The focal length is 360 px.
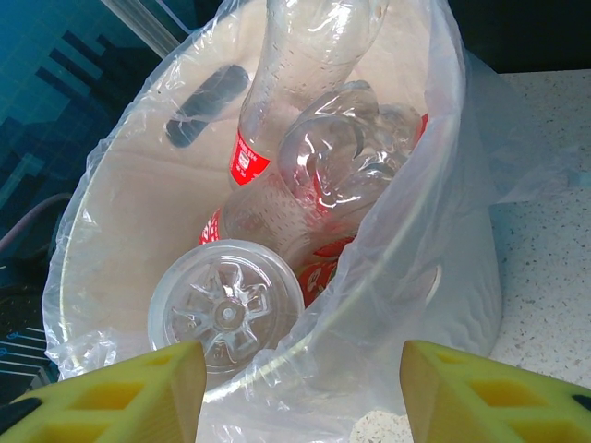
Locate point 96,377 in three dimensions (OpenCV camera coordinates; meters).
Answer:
(-0.039, 0.030, 0.071)

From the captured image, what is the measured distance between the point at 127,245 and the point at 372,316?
8.69 inches

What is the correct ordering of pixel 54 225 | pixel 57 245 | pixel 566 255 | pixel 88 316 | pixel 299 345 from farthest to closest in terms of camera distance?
pixel 54 225 → pixel 566 255 → pixel 57 245 → pixel 88 316 → pixel 299 345

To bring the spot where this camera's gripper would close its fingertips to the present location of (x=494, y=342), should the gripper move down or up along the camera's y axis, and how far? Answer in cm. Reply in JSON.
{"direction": "down", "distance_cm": 7.5}

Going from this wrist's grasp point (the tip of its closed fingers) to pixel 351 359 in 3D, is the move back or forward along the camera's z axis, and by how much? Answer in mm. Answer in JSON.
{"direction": "forward", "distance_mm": 24}

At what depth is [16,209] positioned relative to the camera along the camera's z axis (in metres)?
0.671

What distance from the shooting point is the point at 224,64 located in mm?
291

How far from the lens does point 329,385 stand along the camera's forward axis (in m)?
0.118

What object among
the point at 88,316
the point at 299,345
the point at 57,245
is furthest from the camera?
the point at 57,245

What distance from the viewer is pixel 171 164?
0.315 metres

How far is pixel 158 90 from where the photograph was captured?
298 mm

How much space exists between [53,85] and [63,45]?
7.6cm

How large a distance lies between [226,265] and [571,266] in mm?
336

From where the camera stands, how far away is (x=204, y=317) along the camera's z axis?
16.2 cm

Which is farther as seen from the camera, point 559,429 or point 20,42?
point 20,42

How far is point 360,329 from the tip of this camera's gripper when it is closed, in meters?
0.028

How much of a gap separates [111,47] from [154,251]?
63.8cm

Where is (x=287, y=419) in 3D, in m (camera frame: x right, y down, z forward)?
(-0.003, 0.071, 0.132)

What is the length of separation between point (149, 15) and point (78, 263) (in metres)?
0.697

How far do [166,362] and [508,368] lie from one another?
2.80 inches

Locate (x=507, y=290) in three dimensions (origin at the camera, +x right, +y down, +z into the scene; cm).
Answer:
(20.8, 6.4, 35.5)

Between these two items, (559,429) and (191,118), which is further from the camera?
(191,118)

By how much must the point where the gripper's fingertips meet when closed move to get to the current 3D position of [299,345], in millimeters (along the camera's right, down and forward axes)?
(-1, 3, 19)

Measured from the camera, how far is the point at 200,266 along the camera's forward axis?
168mm

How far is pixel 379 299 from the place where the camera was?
113 millimetres

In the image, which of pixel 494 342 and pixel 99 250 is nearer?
pixel 99 250

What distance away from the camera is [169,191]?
313 millimetres
